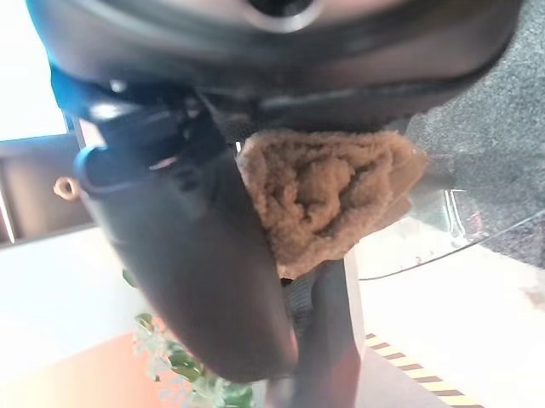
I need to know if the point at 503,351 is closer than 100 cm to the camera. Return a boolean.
True
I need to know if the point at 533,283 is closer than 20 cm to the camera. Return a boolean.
False
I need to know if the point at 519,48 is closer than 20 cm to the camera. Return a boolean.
False
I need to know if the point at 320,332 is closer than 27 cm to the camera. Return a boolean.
True
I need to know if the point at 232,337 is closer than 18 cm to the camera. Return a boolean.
True
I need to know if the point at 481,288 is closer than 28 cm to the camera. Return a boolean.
False
